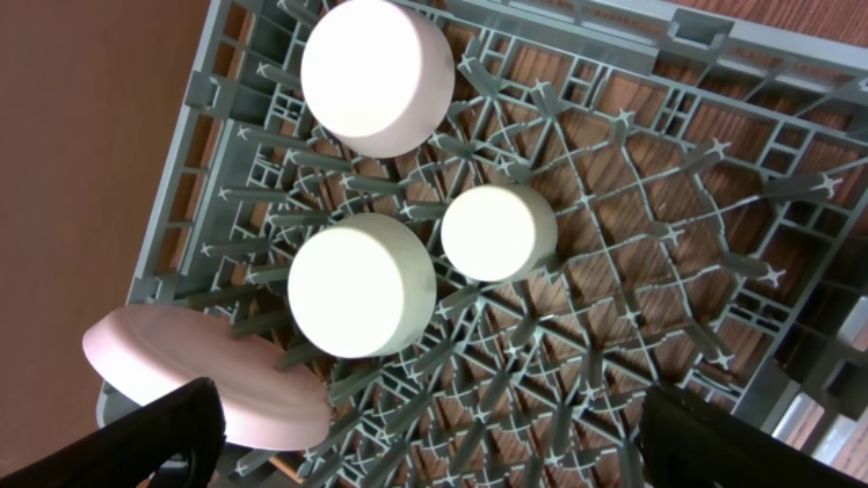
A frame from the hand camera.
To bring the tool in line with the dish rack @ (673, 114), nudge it right.
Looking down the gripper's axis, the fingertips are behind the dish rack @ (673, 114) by 25.6 cm.
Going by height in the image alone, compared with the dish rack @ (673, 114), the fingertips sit lower.
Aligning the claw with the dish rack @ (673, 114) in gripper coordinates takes 17.4 cm right and 2.4 cm up.
